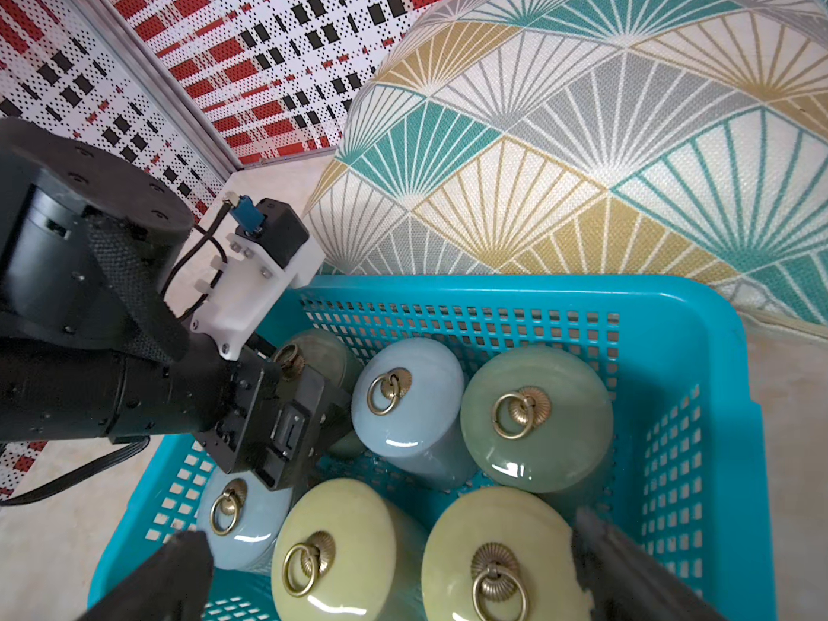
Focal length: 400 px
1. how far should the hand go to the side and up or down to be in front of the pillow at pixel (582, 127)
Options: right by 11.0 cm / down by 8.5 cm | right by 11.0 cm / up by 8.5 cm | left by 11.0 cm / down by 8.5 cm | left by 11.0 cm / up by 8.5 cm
right by 11.0 cm / up by 8.5 cm
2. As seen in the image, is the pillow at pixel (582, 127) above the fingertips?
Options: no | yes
yes
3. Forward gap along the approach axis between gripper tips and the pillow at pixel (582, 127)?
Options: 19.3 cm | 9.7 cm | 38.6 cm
19.3 cm
